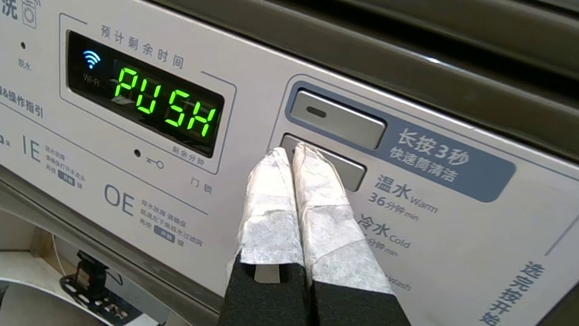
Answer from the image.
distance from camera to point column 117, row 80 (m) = 0.137
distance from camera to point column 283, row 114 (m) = 0.118
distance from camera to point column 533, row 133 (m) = 0.099
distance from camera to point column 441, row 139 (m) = 0.106
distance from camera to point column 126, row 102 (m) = 0.140
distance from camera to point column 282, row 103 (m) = 0.117
